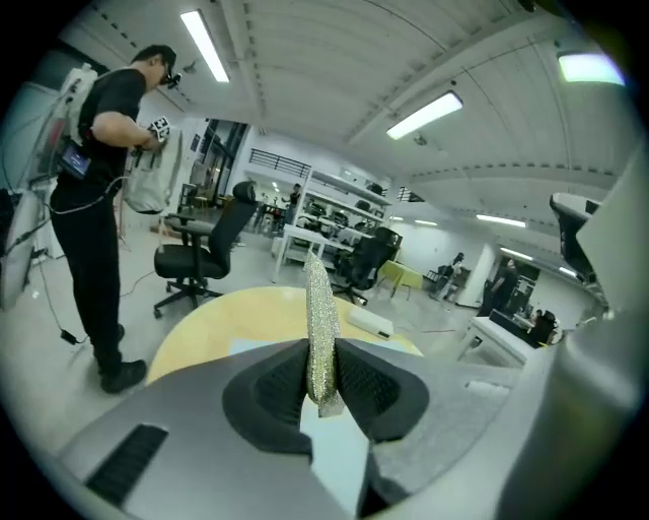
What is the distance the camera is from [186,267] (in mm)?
850

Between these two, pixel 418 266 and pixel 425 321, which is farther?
pixel 418 266

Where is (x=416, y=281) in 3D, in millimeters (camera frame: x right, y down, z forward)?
(2054, 431, 3124)

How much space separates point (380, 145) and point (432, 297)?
4.525m

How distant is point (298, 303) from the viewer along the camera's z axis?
448mm

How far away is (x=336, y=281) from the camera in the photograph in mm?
2910

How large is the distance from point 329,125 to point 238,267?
3.235 metres

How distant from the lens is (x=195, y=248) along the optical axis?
819 millimetres

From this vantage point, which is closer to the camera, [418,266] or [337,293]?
[337,293]

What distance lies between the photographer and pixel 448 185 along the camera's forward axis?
2966mm

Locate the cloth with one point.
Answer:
(318, 304)

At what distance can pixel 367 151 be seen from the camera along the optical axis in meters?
3.136

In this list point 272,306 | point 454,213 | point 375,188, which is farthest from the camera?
point 454,213

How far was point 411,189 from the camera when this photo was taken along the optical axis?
3.676 meters

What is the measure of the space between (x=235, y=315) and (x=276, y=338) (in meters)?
0.108

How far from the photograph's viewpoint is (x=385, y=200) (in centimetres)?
306.2

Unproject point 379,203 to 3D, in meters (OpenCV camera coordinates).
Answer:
(1.329, -1.411, 3.432)

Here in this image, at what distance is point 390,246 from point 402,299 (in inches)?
81.23
